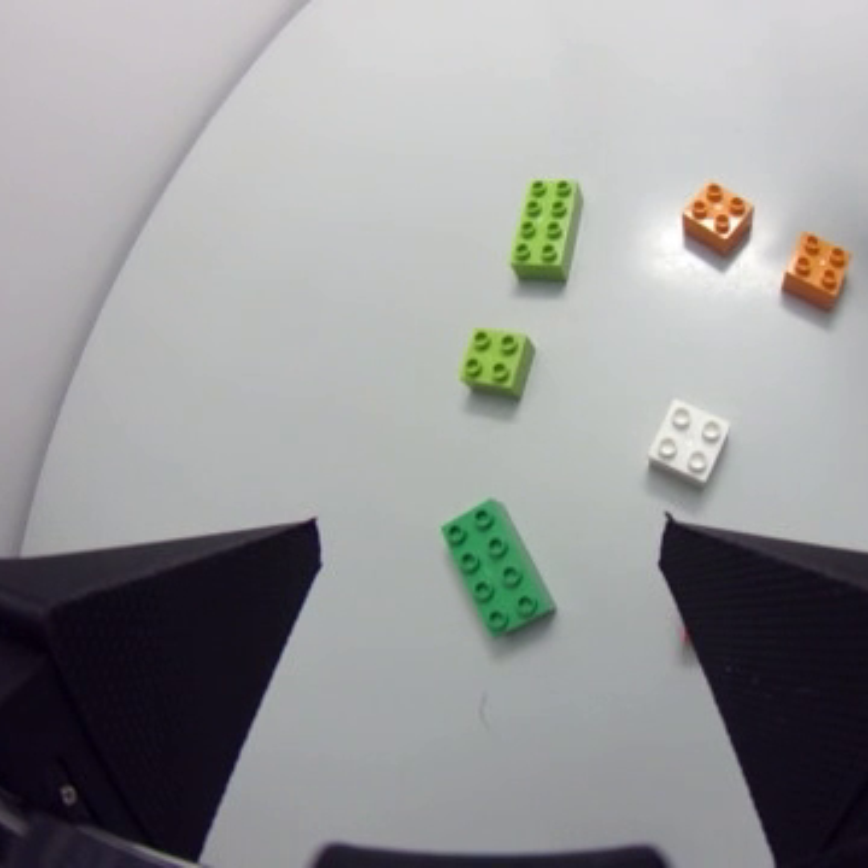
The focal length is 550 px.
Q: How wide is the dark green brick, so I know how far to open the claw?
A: ~0.036 m
